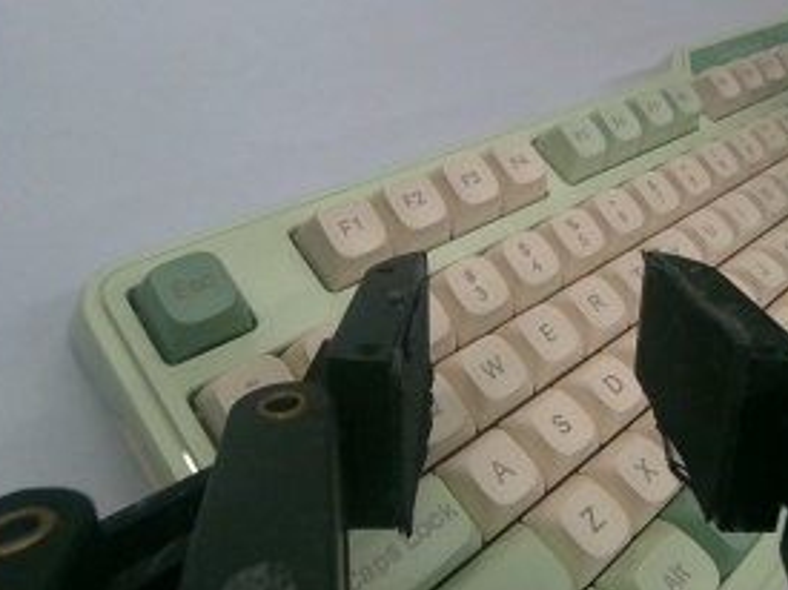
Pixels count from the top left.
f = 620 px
Is the keyboard at (x=723, y=164) located up or down from the green Esc key, as seen in the picture?
[A] up
[B] down
A
Is the green Esc key to the right of the keyboard at (x=723, y=164) or to the left of it, in the image?
[A] right
[B] left
B
To end up at the keyboard at (x=723, y=164), does the green Esc key have to move farther from the camera or closer to it?
[A] farther
[B] closer
A
